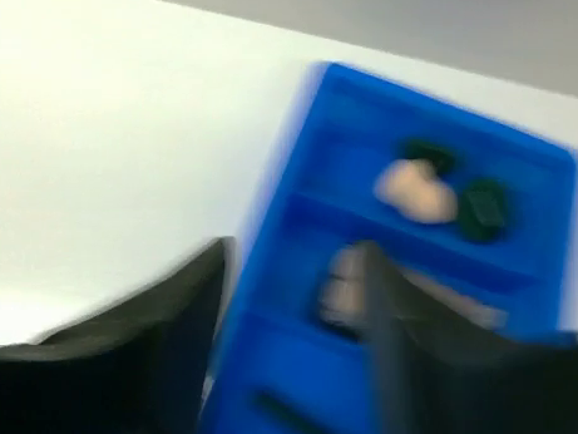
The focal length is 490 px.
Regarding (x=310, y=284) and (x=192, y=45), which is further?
(x=192, y=45)

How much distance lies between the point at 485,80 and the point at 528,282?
0.200 metres

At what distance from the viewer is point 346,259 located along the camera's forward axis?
1.140 ft

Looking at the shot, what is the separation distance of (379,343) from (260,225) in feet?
0.673

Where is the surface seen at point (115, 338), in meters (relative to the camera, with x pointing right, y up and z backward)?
(-0.026, -0.018, -0.078)

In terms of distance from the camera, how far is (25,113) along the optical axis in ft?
1.302

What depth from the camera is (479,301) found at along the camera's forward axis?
1.186ft

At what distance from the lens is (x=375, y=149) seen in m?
0.405

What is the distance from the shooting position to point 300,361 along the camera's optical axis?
350 millimetres

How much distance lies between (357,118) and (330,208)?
0.082 metres

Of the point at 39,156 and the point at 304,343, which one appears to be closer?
the point at 304,343

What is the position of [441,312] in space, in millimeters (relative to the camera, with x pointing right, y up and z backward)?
(28, -17, -89)

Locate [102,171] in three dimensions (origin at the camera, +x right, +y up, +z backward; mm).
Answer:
(-145, 36, -386)

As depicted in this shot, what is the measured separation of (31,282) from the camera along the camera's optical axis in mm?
358

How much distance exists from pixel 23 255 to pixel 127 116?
0.429 ft

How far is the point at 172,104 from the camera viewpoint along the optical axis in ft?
1.339

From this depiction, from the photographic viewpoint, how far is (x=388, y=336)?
8.2cm

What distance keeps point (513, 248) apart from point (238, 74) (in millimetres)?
268

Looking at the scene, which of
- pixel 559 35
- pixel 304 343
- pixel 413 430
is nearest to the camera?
pixel 413 430

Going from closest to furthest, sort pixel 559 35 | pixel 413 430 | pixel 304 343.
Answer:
1. pixel 413 430
2. pixel 304 343
3. pixel 559 35

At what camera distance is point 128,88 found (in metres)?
0.410

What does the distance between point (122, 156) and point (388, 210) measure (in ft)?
0.703

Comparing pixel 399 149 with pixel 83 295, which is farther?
pixel 399 149
